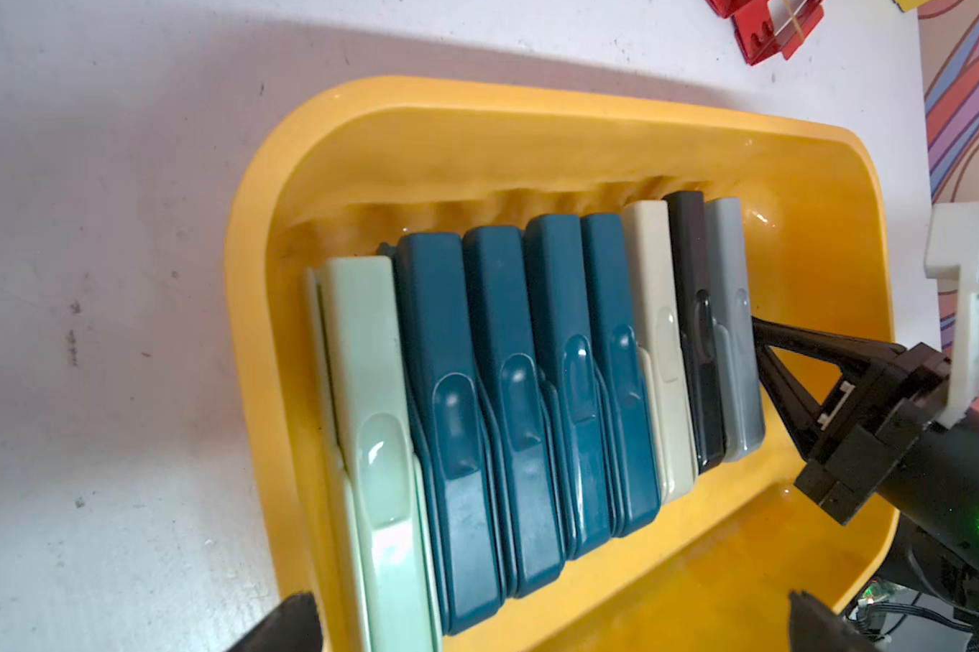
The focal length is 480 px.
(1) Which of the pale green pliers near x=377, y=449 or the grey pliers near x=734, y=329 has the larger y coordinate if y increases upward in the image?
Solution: the grey pliers
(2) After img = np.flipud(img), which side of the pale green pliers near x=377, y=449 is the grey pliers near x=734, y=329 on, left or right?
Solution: right
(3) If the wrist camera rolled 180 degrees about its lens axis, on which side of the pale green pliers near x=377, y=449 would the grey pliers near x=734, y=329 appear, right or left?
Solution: left
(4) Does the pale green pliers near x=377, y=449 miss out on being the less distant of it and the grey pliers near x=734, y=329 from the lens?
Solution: no
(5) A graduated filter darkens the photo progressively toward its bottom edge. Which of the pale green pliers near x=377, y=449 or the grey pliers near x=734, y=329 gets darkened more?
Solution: the pale green pliers
